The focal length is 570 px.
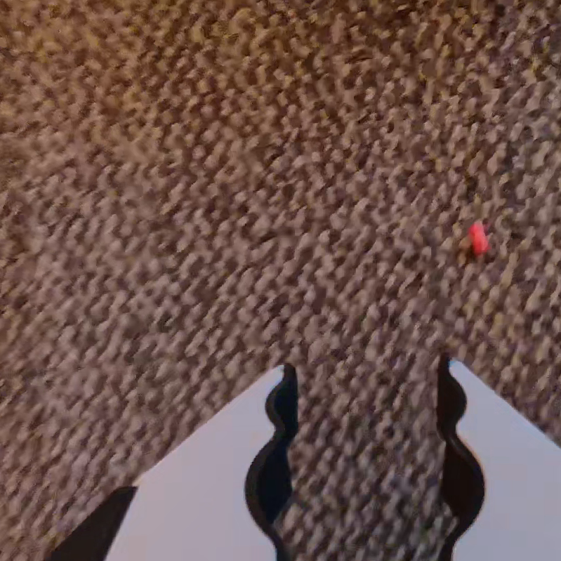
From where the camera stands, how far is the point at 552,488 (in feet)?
0.264

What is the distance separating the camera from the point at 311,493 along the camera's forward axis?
0.163 m

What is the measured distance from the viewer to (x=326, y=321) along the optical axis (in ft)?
0.583

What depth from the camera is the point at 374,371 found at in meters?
0.168

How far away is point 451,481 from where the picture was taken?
0.099m

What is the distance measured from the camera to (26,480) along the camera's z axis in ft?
0.653

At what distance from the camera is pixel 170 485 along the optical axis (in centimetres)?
9.0

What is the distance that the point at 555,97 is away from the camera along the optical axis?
173 millimetres

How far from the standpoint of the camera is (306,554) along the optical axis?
15.8 cm
